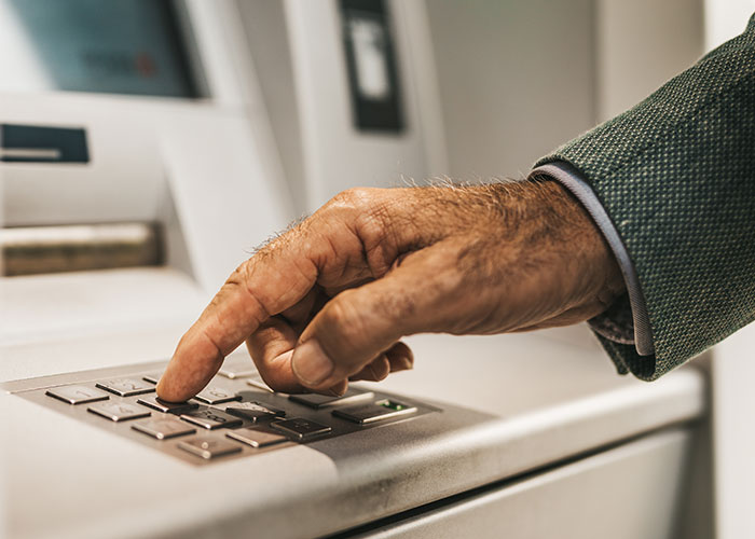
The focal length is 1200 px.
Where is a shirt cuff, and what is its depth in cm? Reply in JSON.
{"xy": [625, 262], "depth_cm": 45.2}
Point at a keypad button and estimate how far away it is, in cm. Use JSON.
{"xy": [331, 399], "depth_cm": 46.3}
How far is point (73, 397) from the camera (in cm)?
43.0
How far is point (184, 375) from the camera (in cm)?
43.4
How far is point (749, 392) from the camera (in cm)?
57.1
